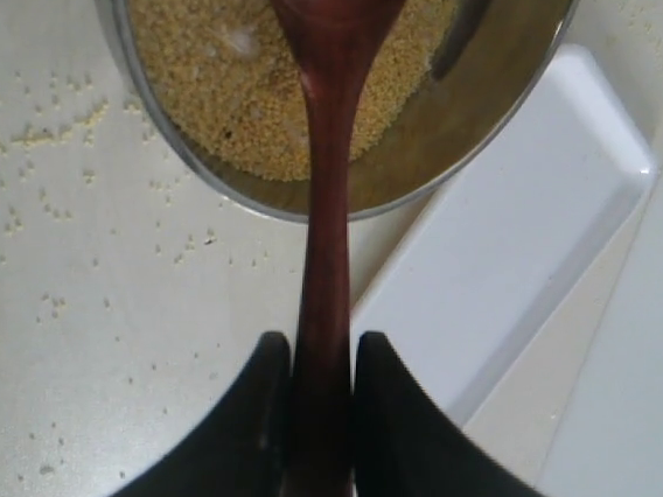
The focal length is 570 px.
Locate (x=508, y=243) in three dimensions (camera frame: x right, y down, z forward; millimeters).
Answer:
(109, -3, 358)

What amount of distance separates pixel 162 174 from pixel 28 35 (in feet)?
0.199

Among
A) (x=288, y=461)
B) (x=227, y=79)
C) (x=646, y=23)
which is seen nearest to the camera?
(x=288, y=461)

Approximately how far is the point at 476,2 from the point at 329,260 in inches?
4.78

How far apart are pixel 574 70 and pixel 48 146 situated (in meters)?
0.248

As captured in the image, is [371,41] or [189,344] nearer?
[371,41]

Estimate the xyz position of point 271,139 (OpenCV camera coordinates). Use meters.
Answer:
(-0.017, -0.031, 0.161)

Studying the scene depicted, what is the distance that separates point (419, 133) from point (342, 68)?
0.252ft

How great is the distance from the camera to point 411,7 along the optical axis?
0.171m

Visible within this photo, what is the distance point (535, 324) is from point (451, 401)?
0.275 ft

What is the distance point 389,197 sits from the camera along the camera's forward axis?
17.7cm

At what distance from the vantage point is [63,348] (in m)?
0.217

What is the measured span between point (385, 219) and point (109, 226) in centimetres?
13.2

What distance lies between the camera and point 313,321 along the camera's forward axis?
0.341ft

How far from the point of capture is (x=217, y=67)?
0.138m

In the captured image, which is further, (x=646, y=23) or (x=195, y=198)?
(x=646, y=23)

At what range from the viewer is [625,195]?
40.5 centimetres

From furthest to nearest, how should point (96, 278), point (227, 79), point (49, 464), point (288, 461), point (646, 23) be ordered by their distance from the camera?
1. point (646, 23)
2. point (49, 464)
3. point (96, 278)
4. point (227, 79)
5. point (288, 461)

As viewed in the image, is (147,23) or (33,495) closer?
(147,23)

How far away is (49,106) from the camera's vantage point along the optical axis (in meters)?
0.168

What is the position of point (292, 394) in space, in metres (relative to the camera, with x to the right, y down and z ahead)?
(-0.007, 0.025, 0.101)

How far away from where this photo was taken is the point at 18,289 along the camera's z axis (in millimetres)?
194

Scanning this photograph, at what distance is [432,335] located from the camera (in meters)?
0.365
